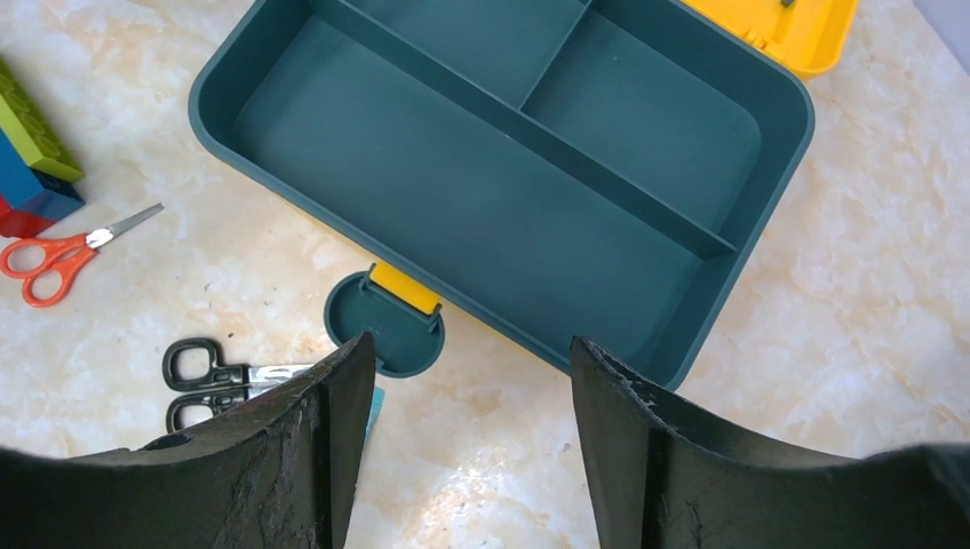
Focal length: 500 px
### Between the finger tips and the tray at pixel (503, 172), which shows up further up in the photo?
the tray at pixel (503, 172)

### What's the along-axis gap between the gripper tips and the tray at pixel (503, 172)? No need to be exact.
4 inches

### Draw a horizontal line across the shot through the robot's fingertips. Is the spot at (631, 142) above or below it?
above

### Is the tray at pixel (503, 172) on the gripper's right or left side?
right

